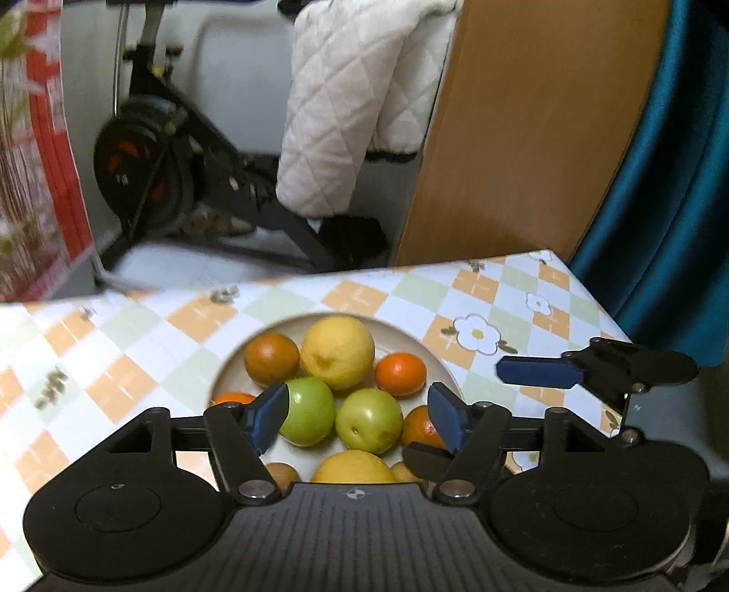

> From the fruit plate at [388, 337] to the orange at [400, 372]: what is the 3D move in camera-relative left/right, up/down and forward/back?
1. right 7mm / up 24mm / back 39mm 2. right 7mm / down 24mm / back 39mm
2. right 7mm / down 24mm / back 39mm
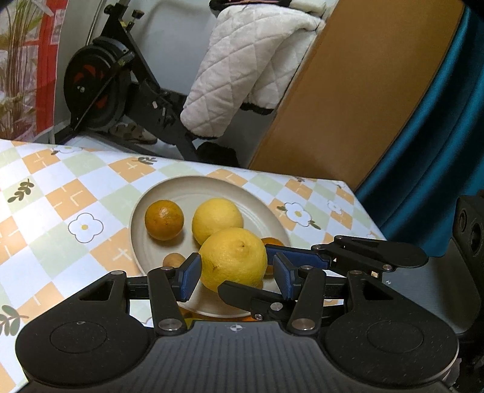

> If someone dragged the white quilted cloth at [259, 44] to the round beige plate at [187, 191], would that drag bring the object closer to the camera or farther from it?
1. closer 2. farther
1. closer
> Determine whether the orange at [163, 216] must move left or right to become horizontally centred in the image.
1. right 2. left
1. right
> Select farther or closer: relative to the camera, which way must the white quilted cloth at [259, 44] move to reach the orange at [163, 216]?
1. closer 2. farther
1. closer
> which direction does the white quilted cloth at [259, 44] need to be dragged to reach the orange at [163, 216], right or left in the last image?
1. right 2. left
2. left
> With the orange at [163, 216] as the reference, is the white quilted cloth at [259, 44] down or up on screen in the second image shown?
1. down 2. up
2. up
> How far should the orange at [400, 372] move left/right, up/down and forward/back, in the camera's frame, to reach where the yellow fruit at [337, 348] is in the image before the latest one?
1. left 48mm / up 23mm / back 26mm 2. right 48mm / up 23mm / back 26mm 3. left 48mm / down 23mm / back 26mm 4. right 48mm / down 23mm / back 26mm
1. left 48mm / up 23mm / back 26mm
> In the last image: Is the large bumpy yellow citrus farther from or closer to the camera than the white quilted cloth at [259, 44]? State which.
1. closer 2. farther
1. closer
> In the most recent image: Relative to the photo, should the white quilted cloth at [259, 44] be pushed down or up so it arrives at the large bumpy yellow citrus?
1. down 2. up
1. down
